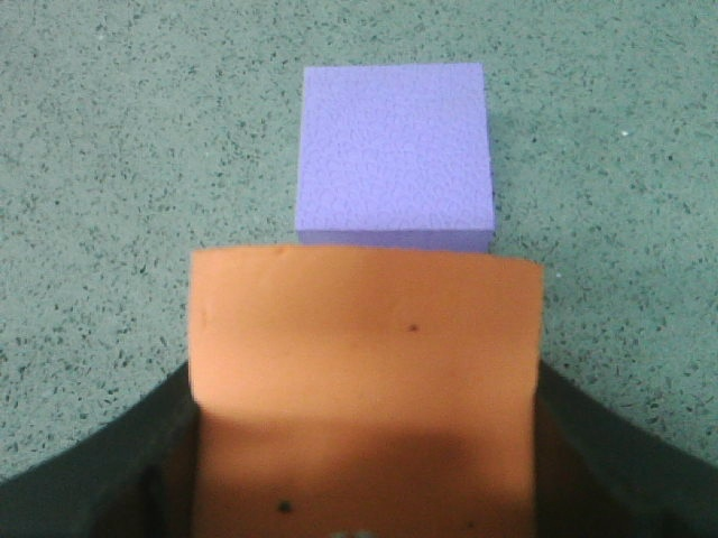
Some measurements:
dist the surface at (114, 358) to the surface at (134, 349)? (in inches) Reply in plain English.
A string stretched from the surface at (114, 358) to the surface at (134, 349) would measure 0.3 inches.

Estimate how far the surface at (692, 461) lies from the surface at (550, 411) in the physical scene. (in inches) Reply in plain English.
Measured point to point, the surface at (550, 411) and the surface at (692, 461) are 0.8 inches apart.

If I drew a straight line from the surface at (94, 462) to the surface at (165, 137), how long would it be? (in inches) Reply in plain English.
Between the surface at (94, 462) and the surface at (165, 137), the distance is 8.2 inches.

The surface at (134, 349) — depth? (in inches) Reply in plain English.
From the lens, the surface at (134, 349) is about 8.5 inches away.

Determine whether the surface at (692, 461) is located at a distance greater than 4.4 inches from the camera.
no

